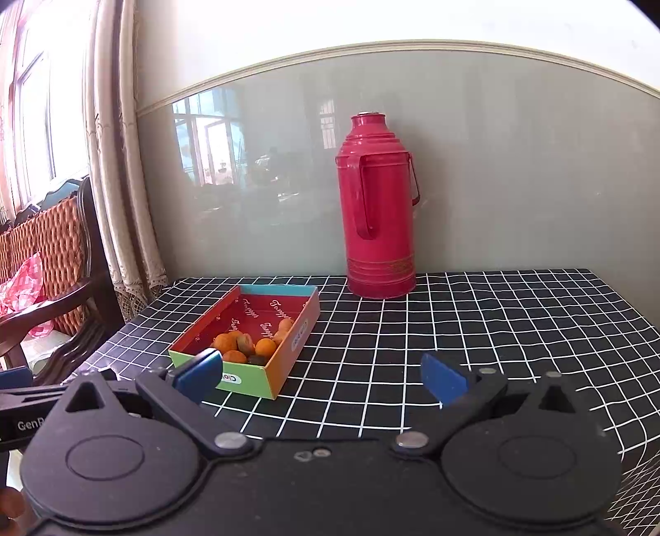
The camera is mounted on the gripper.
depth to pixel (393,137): 521 millimetres
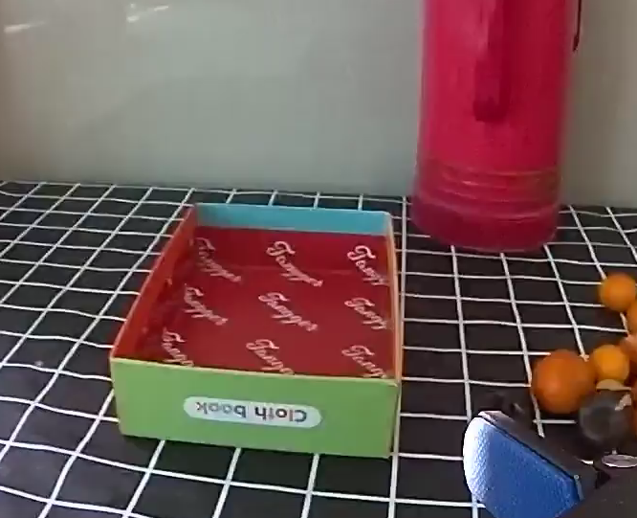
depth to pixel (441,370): 486 millimetres
